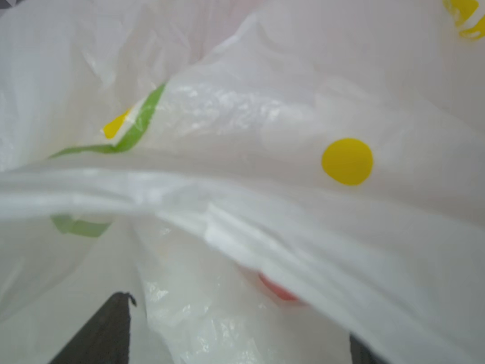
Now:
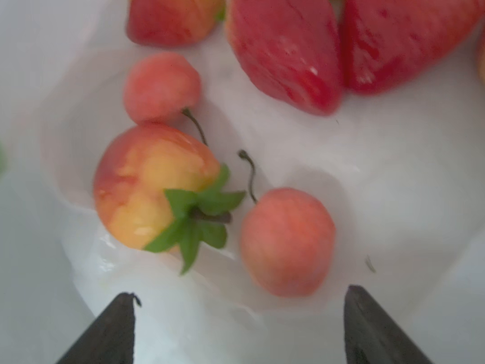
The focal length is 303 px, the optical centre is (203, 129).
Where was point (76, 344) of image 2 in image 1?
on the gripper
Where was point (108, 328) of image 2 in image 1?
on the gripper
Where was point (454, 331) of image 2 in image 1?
out of view
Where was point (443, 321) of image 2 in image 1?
out of view
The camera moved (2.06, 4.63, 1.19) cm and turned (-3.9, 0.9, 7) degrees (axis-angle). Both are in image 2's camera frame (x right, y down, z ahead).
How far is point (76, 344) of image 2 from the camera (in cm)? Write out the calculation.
In image 1: it moves with the camera, so can't triangulate
Depth ≈ 7.1 cm
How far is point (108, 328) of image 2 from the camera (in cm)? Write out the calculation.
In image 1: it moves with the camera, so can't triangulate
Depth ≈ 7.6 cm
